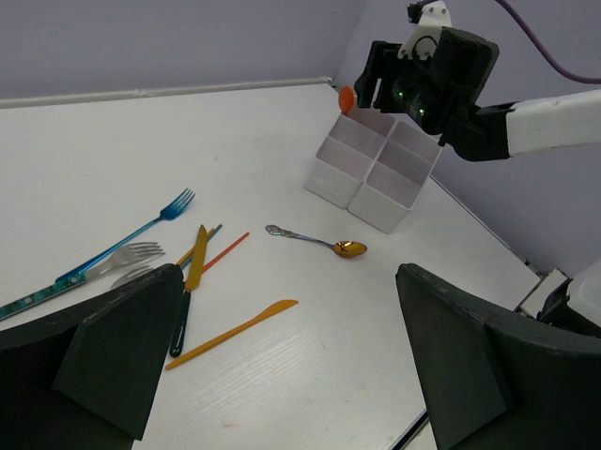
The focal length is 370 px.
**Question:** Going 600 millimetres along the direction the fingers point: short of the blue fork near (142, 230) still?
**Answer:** No.

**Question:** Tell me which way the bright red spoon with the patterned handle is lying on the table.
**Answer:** The spoon with the patterned handle isn't bright red; its bowl is gold-coloured.

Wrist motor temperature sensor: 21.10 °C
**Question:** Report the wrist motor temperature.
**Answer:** 21.10 °C

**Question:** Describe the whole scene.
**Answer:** Assorted cutlery, including forks, knives and a spoon, is spread out on a white tabletop. A robot arm with a black gripper reaches in from the right above a white compartmented organizer. Plain grey-purple walls stand behind the table, and two dark gripper fingers show at the bottom of the view.

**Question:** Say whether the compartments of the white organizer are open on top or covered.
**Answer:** The compartments are open on top, with no lid over them.

